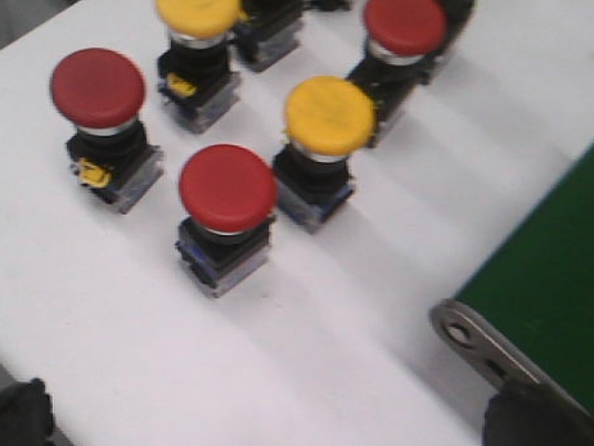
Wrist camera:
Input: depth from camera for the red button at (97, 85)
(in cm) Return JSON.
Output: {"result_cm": 25.7}
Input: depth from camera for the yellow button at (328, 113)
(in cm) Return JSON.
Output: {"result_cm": 26.3}
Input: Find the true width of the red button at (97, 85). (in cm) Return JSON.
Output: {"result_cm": 3.7}
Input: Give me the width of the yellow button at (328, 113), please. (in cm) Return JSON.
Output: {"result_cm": 3.7}
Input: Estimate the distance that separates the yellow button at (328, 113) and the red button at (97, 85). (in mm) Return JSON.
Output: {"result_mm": 94}
